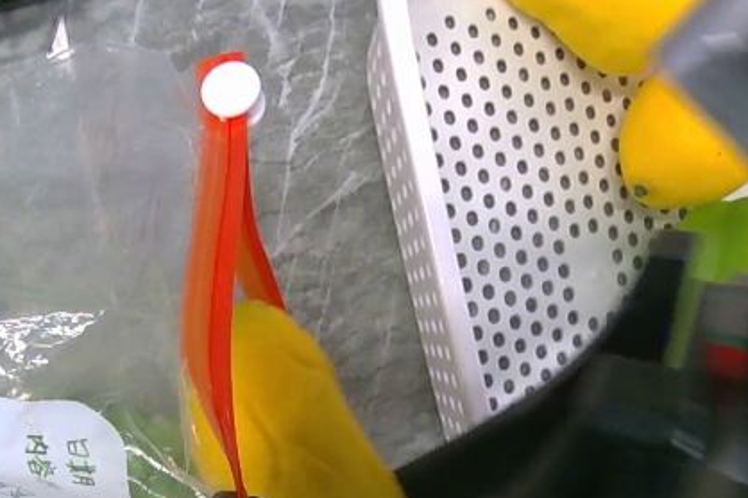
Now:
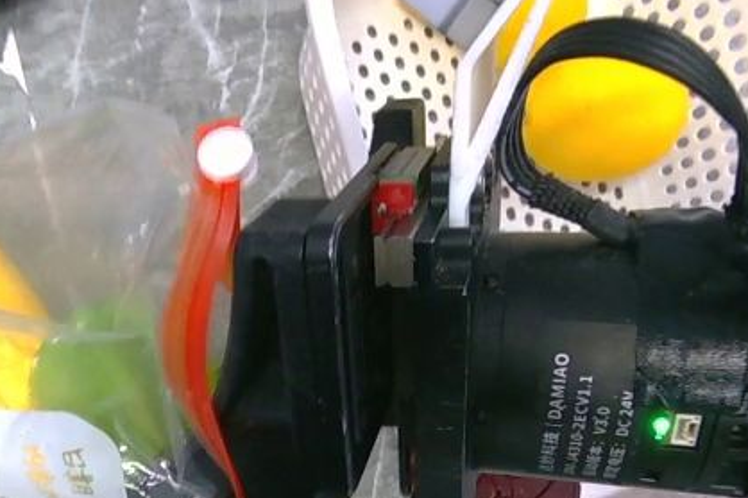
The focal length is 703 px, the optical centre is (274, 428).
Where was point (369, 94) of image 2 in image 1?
[443, 91]
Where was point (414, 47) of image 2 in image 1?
[496, 40]
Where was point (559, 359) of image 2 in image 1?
moved
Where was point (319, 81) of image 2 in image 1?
[388, 79]
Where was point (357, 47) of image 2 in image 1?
[432, 39]
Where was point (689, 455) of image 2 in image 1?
moved
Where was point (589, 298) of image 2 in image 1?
moved
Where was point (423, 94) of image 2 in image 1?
[503, 91]
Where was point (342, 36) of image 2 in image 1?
[417, 27]
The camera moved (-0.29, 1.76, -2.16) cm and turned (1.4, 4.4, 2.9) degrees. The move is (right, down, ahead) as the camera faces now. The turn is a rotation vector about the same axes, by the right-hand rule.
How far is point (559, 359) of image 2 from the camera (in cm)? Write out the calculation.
In image 1: it moved, so can't triangulate
Estimated depth ≈ 13.9 cm
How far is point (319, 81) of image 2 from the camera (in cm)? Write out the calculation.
In image 1: (388, 79)
Lens distortion: small
With the camera's turn undone = (388, 79) rotated by (-1.4, -4.4, -2.9) degrees = (315, 99)
Shift in y = 99 - 81 = 18 px
Pixels from centre = 99 - 428 = -329 px
Depth = (focal length × move down - pixels from centre × move ahead) / shift = (703 × 1.76 - (-329) × (-2.16)) / 18 = (1237.28 - 710.64) / 18 = 526.64 / 18 = 29.3 cm
